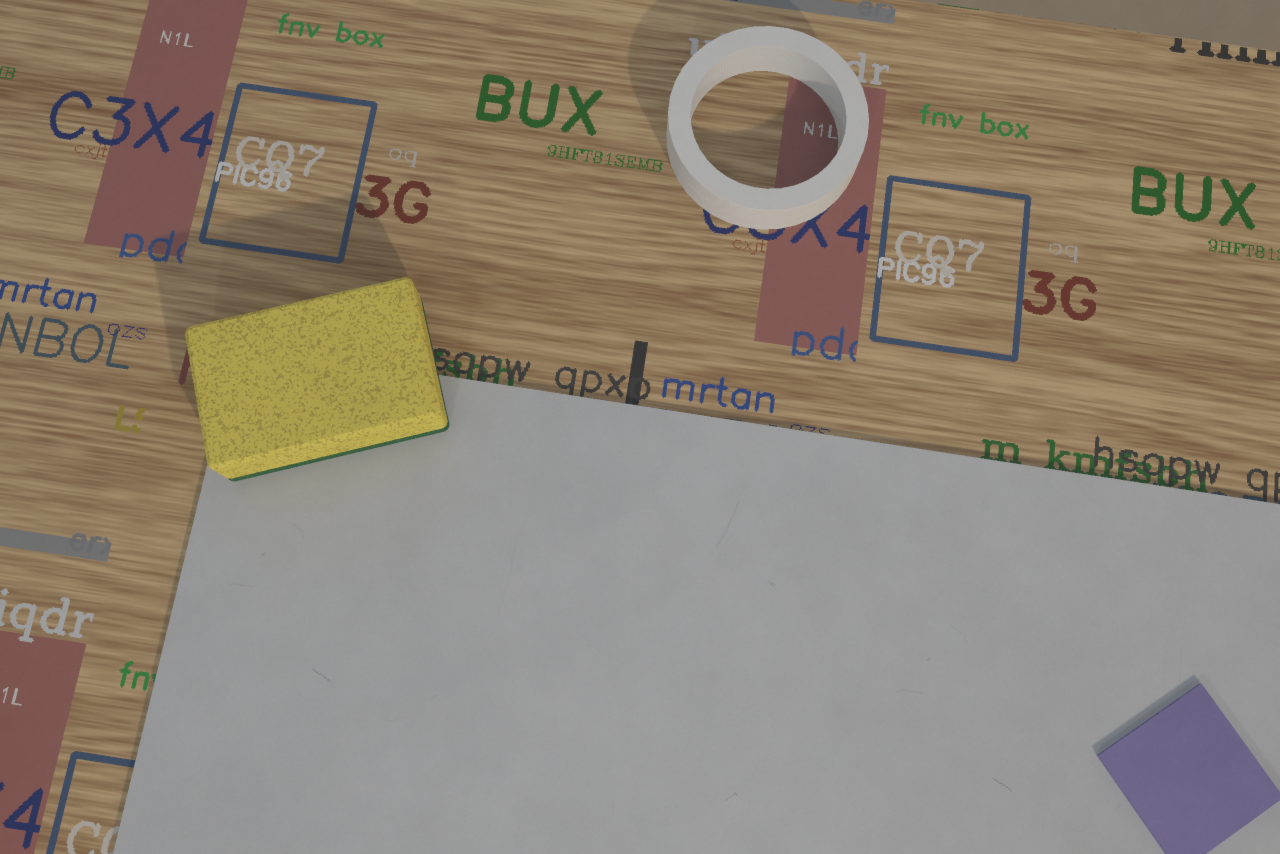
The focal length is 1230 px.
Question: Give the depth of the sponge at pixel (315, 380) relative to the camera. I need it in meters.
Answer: 0.555m

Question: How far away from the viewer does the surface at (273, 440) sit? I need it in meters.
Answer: 0.549m

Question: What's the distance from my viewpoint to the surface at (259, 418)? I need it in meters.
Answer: 0.551m

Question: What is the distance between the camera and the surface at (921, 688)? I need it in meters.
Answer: 0.557m

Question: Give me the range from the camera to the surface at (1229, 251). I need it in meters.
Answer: 0.611m

